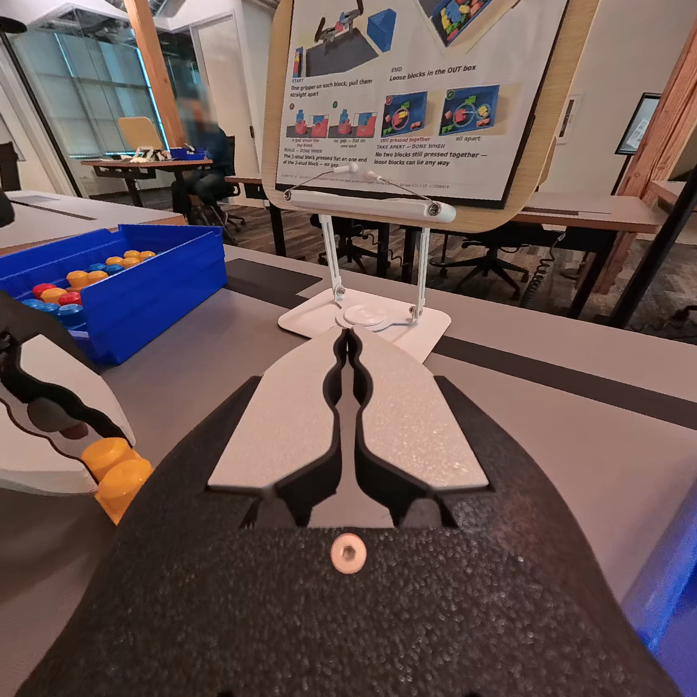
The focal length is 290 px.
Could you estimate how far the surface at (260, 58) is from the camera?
Approximately 414.8 cm.
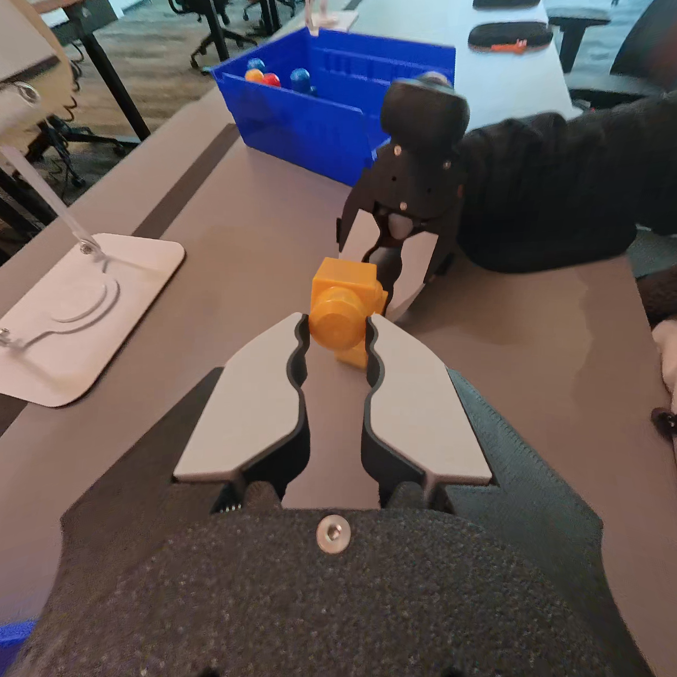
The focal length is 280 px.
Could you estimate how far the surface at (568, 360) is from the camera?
Approximately 25.4 cm.
